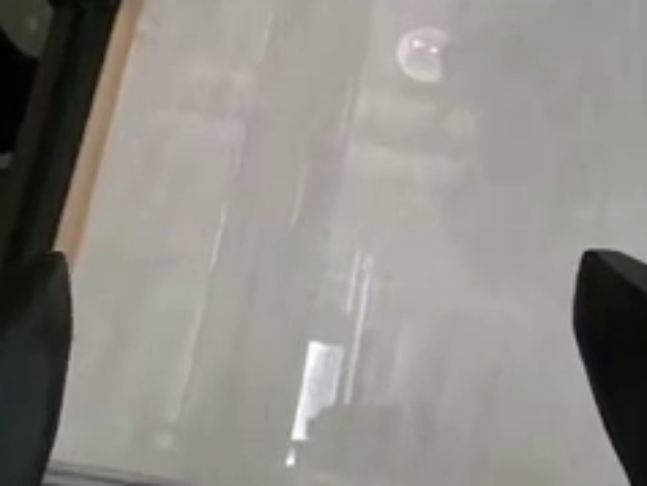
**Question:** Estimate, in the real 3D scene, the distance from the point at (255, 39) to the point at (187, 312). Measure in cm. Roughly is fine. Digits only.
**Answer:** 9

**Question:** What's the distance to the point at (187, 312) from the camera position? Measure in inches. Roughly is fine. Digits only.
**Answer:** 10

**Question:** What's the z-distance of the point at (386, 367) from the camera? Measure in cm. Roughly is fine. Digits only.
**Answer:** 26

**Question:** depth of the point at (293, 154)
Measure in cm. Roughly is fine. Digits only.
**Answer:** 27

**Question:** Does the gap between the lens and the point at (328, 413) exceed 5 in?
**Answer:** yes

